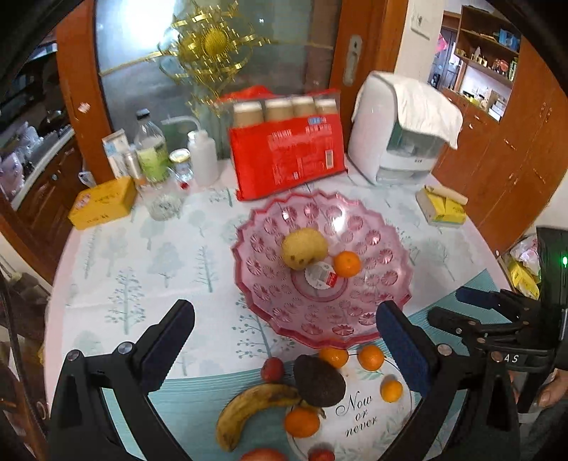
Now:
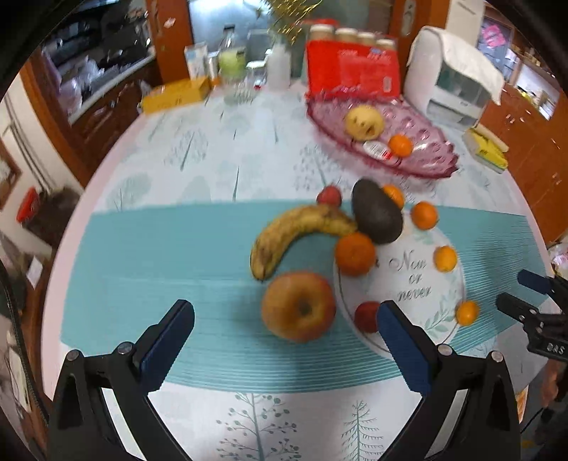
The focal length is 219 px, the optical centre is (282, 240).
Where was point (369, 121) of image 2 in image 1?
[309, 255]
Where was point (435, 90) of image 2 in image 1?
[386, 155]
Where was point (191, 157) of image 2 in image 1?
[130, 315]
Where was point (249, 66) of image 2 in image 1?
[171, 158]
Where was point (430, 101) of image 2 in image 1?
[380, 168]
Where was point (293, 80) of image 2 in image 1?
[223, 165]
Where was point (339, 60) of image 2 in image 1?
[270, 147]
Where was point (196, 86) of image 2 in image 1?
[119, 197]
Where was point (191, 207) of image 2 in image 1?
hidden
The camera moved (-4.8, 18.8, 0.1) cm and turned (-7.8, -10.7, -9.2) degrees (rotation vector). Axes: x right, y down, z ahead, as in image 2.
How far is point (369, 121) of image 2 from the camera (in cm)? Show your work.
In image 1: (309, 255)
Lens distortion: too large to triangulate
Depth by eye ≈ 30.6 cm
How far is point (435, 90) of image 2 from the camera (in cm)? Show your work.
In image 1: (386, 155)
Lens distortion: too large to triangulate
Depth by eye ≈ 36.0 cm
